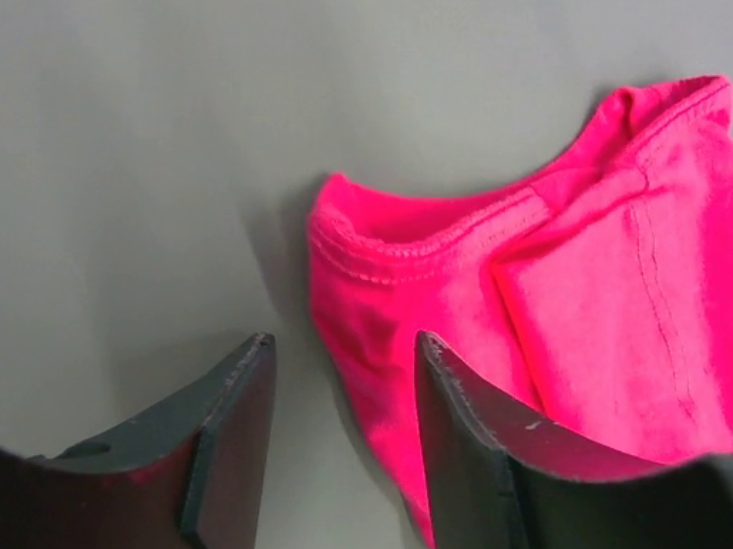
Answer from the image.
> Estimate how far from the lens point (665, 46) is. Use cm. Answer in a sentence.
The camera is 25.3 centimetres from point (665, 46).
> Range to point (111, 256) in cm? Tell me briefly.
About 13.0 centimetres.
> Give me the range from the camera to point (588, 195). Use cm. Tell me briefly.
Roughly 19.7 centimetres from the viewpoint.
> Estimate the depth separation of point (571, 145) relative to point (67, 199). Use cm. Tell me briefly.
Roughly 8.9 centimetres.
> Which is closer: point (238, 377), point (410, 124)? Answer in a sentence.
Point (238, 377) is closer.
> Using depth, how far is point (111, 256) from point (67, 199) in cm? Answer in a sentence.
I'd say 1.6 centimetres.
